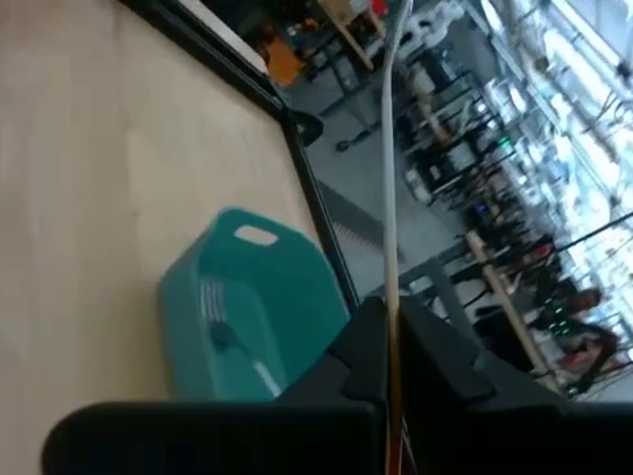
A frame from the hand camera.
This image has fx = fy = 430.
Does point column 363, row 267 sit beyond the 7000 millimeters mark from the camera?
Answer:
no
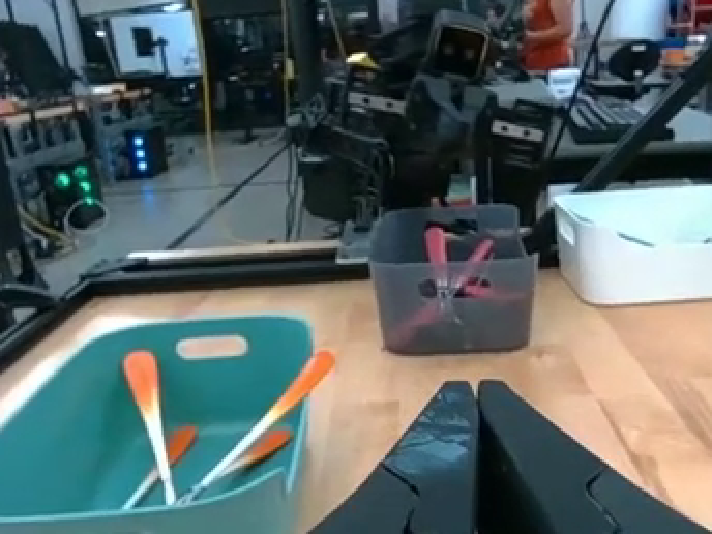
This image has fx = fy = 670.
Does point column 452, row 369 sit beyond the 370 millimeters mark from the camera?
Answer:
yes
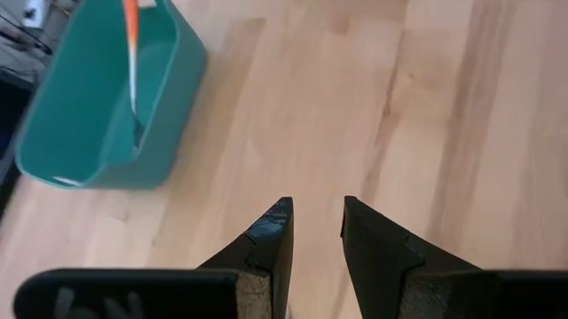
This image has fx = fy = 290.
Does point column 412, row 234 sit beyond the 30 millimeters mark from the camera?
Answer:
yes
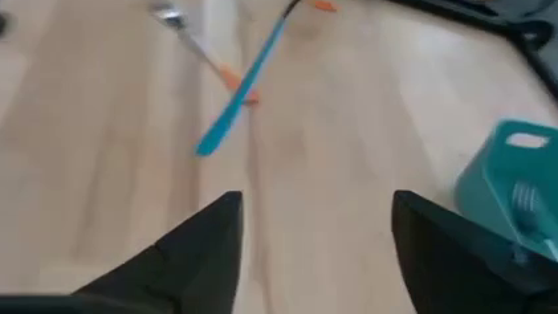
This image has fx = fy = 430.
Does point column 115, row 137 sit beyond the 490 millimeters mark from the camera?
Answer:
no
